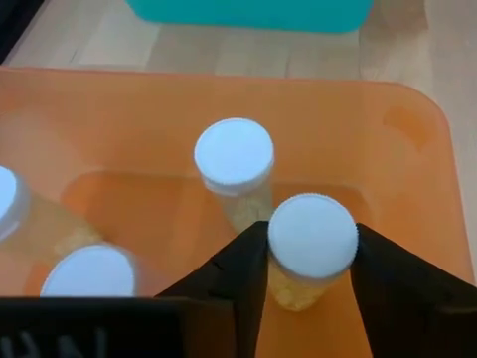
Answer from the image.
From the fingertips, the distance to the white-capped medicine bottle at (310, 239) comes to 0.020 meters.
